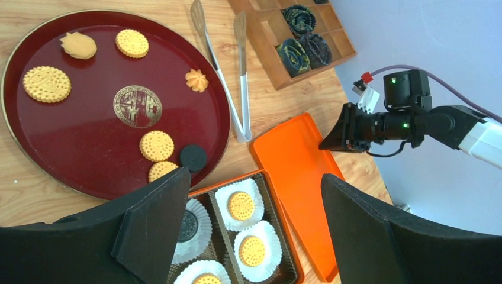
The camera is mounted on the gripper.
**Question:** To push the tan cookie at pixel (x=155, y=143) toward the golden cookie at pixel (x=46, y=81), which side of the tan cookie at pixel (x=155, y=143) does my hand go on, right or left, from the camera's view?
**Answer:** right

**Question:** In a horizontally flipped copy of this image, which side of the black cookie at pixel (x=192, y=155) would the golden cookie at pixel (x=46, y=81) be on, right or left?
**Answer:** right

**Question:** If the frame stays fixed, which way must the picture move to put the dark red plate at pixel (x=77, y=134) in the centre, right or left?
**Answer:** right

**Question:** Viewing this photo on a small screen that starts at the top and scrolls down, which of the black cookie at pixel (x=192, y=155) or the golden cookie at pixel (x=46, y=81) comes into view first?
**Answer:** the golden cookie

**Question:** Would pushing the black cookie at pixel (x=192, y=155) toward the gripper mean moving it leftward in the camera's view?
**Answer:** no

